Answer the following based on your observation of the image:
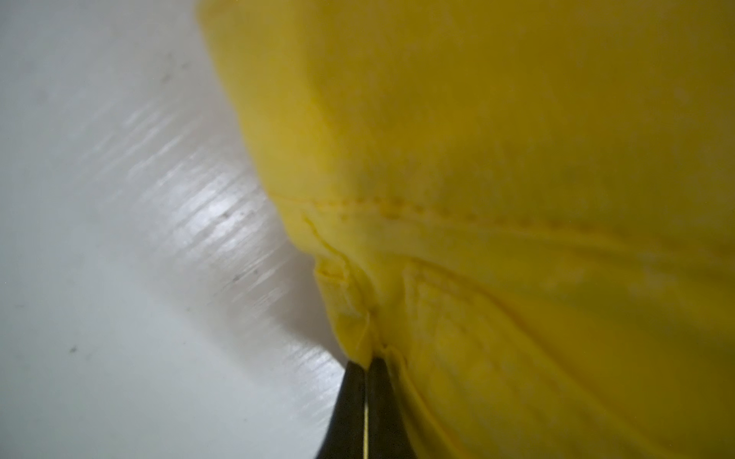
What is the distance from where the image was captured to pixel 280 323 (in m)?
0.088

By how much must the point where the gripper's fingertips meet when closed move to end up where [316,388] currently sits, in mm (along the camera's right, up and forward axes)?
(-19, -8, 7)

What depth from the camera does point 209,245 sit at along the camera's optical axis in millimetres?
76

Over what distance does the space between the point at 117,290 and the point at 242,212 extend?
1.72 inches

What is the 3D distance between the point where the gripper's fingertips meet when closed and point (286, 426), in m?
0.042

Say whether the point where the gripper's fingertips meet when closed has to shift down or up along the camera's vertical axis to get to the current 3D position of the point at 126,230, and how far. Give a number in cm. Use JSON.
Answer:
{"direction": "up", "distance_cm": 5.1}

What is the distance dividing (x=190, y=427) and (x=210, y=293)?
5.7cm

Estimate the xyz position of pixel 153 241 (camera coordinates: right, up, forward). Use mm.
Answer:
(-61, -3, 73)

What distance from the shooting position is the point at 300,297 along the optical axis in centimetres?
8.6

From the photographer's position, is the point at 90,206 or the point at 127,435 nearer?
the point at 90,206

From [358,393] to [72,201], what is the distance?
0.091 m

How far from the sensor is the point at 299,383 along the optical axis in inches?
3.87

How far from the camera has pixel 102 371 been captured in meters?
0.084

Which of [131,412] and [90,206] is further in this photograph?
[131,412]

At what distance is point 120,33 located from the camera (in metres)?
0.057

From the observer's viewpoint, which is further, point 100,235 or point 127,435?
point 127,435

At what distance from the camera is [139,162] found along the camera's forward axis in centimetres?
6.6

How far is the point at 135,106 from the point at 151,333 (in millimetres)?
64

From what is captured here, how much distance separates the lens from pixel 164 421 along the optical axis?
0.095 meters

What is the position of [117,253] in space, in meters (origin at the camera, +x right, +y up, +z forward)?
(-0.071, -0.006, 0.073)

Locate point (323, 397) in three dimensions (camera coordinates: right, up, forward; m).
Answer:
(-0.017, -0.063, 0.103)

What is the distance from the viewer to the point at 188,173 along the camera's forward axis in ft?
0.225

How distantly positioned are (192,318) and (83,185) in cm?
4.4
